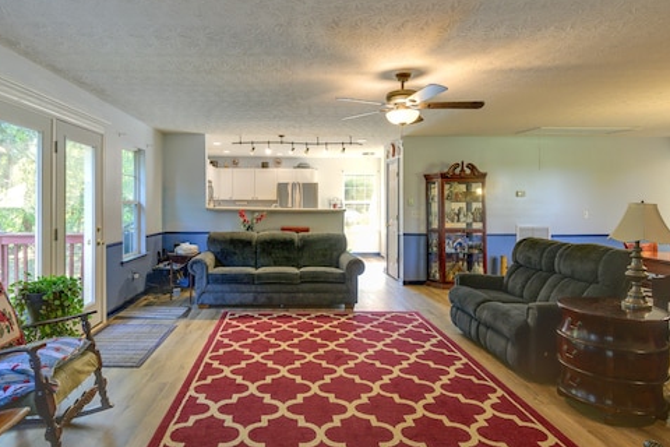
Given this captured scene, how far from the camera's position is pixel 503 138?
7.08 meters

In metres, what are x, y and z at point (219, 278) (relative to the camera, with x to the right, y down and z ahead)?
(-1.41, 0.67, 5.04)

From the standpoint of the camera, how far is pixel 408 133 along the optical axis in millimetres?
6616

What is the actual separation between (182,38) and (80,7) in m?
0.63

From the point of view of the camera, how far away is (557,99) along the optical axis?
4636 mm

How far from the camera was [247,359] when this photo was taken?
3.49m

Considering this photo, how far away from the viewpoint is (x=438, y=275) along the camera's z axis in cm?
677

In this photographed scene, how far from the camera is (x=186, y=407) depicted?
2.65 metres

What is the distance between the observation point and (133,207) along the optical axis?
5459 mm

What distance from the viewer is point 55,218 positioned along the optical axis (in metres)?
3.41

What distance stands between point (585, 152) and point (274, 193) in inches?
226

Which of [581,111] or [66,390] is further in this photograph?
[581,111]

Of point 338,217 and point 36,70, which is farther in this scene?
point 338,217

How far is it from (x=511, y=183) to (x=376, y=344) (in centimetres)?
438

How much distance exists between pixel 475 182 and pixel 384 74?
3.77 metres

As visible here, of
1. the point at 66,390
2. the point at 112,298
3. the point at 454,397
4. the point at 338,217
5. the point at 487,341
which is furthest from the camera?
the point at 338,217

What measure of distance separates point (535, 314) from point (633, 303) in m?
0.62

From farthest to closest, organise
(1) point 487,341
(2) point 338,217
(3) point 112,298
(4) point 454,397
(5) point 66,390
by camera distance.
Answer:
(2) point 338,217 → (3) point 112,298 → (1) point 487,341 → (4) point 454,397 → (5) point 66,390

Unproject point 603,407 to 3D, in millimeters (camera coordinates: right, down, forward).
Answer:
(1599, 1101, 2762)

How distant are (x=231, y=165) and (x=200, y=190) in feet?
10.2

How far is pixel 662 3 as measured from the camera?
246 cm

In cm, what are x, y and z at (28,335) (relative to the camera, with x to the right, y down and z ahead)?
(-211, 78, 273)

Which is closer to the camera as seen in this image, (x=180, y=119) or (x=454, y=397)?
(x=454, y=397)
